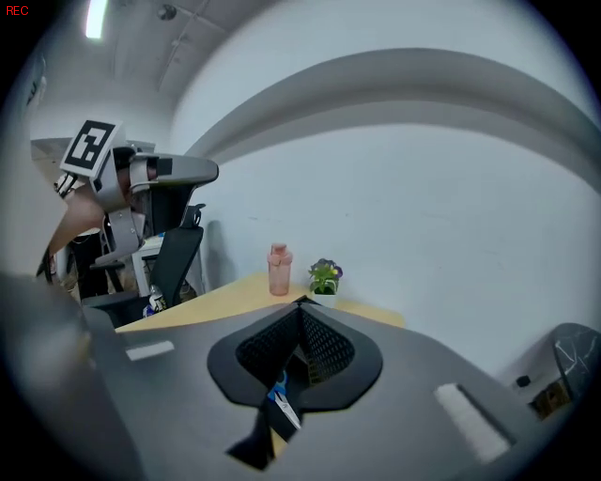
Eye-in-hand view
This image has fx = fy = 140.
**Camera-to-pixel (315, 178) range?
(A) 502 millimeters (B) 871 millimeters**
A

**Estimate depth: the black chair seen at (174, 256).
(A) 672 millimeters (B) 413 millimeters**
A

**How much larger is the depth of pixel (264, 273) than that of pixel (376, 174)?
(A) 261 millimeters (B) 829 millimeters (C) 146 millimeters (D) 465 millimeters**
A

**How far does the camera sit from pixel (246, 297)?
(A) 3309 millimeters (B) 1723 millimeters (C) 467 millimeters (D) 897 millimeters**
C

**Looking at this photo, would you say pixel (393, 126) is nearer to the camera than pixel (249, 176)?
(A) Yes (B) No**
A

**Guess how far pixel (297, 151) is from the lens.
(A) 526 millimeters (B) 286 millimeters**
A

